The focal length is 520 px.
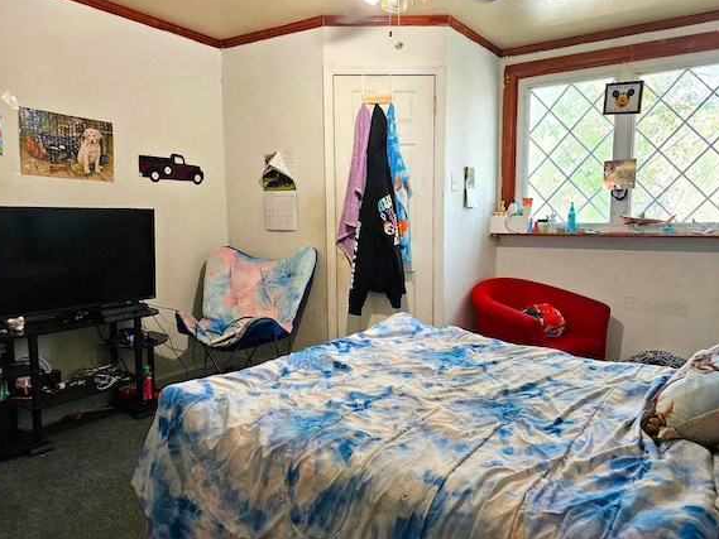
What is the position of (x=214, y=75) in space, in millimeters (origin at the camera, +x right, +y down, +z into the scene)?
(-1060, -1422, 3887)

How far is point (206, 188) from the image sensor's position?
12.7 ft

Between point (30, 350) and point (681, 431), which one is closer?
point (681, 431)

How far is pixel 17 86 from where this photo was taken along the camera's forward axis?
2832 mm

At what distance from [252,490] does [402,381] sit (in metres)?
0.64

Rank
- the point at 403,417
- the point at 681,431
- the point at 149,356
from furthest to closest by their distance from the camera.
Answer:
the point at 149,356 > the point at 403,417 > the point at 681,431

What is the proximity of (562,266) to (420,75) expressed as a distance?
1722mm

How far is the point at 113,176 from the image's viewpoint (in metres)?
3.27

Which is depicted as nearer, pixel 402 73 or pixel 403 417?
pixel 403 417

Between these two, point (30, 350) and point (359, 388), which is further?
point (30, 350)

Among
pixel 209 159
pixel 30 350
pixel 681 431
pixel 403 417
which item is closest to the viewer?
pixel 681 431

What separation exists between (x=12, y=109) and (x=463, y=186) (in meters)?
2.70

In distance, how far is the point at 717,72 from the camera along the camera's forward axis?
332cm

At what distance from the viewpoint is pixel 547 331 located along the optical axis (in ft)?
11.0

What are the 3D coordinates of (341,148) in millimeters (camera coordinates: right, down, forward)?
(-116, -808, 3519)

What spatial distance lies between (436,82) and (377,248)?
1.15m

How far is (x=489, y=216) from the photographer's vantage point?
4.04 metres

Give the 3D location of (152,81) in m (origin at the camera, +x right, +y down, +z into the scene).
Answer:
(-1.35, -1.23, 3.48)

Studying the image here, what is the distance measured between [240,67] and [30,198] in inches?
67.1

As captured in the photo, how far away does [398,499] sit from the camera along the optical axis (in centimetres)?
113

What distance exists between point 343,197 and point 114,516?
88.7 inches

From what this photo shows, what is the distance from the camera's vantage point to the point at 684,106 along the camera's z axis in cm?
343

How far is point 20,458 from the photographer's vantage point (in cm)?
256
